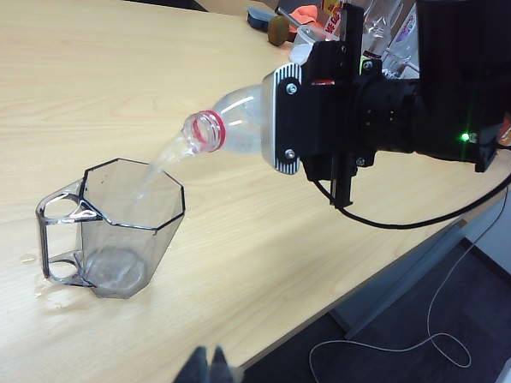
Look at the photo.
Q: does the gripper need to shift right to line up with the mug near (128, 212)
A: no
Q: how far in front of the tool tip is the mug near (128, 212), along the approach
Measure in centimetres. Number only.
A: 23.2
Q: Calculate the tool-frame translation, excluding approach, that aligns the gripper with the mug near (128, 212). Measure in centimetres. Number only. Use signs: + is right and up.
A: [-9.7, -9.1]
